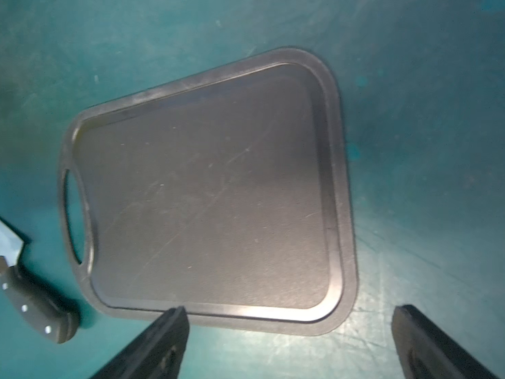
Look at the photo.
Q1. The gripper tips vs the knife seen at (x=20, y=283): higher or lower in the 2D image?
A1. lower

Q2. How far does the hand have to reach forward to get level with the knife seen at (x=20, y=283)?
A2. approximately 14 cm

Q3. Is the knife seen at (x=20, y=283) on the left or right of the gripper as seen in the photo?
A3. left

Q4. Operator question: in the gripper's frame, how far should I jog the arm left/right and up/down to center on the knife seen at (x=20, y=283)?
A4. 32 cm left, 12 cm down

